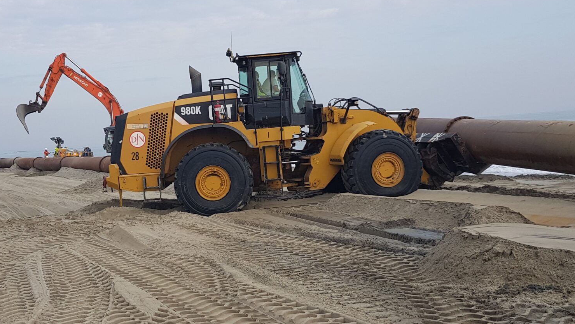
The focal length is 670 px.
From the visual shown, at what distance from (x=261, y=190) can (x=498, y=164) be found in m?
3.99

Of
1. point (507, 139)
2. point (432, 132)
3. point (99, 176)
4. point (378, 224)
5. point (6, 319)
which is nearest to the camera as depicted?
point (6, 319)

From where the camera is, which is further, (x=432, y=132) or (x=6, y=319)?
(x=432, y=132)

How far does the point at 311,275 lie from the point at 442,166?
6.58 meters

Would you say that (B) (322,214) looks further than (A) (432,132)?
No

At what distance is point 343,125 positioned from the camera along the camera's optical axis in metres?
11.4

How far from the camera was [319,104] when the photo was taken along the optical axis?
11458mm

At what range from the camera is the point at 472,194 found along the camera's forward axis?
11.0m

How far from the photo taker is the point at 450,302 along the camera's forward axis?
16.2 feet

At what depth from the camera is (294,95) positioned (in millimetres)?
11160

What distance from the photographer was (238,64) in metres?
11.1

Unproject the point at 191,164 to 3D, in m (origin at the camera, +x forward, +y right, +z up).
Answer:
(10.67, -1.54, -0.04)

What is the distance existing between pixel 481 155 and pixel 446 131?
47.2 inches

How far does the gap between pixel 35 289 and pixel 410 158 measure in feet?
22.2

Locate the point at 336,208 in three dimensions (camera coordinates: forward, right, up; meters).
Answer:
(10.31, 0.74, -0.71)

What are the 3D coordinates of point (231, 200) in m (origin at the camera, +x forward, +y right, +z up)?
(10.73, -0.90, -0.62)

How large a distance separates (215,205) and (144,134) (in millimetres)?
1705

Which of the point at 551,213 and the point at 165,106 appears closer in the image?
the point at 551,213

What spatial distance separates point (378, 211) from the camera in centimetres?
962

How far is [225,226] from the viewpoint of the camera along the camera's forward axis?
9.36m

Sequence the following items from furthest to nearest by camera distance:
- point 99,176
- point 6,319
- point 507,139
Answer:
point 99,176
point 507,139
point 6,319

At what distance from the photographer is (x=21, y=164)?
30.2 metres

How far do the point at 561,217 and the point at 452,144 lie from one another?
3.44 metres
